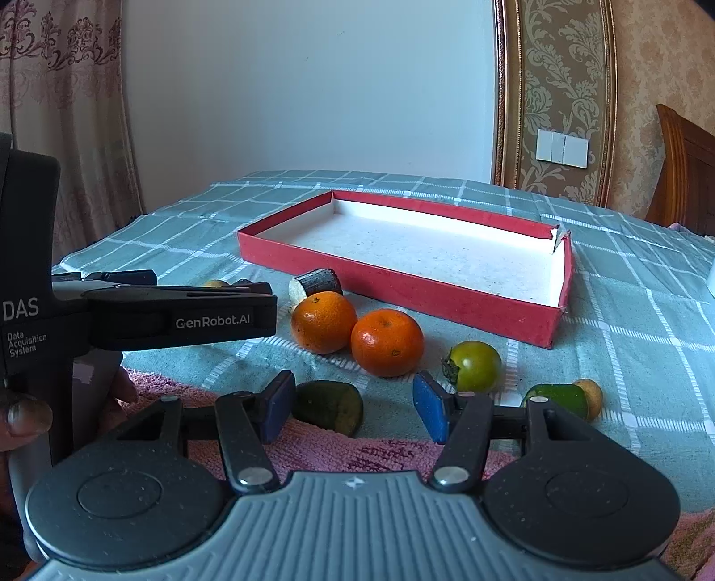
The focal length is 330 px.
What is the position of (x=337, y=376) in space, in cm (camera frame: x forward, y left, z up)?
(20.7, 1.0, -4.9)

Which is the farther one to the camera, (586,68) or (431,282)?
(586,68)

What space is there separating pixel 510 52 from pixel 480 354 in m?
0.882

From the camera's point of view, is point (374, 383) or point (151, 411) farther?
point (374, 383)

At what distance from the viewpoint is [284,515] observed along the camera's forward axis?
0.149ft

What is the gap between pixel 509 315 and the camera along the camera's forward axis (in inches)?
8.63

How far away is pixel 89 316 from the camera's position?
0.095m

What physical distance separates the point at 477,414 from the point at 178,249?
42.8cm

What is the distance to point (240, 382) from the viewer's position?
202mm

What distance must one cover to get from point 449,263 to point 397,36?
0.792m

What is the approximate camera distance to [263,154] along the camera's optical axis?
0.969 m

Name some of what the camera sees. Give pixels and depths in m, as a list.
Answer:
- small tan fruit (590, 393): 0.149 m
- pink towel (358, 452): 0.133 m
- green tomato (474, 367): 0.173 m
- red tray (402, 286): 0.254 m

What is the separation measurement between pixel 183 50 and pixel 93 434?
120.3cm

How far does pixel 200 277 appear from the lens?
32.4cm

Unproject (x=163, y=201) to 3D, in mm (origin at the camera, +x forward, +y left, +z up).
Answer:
(1076, 718, 364)

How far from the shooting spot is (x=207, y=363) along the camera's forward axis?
0.710 feet

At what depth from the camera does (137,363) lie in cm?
21.3

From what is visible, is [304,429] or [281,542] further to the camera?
[304,429]
